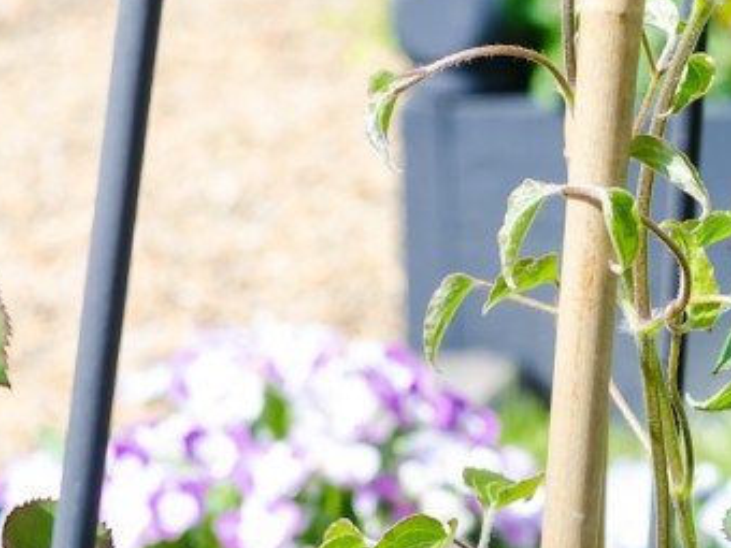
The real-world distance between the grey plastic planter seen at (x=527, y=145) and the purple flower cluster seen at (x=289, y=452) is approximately 0.72 m.
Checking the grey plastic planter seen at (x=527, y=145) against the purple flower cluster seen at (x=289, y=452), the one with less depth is the purple flower cluster.
